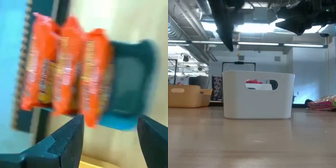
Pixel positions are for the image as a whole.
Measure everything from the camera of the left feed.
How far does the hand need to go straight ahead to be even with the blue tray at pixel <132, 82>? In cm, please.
21.0 cm or so.

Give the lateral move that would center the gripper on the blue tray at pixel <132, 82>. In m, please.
Should be 0.061 m to the right.

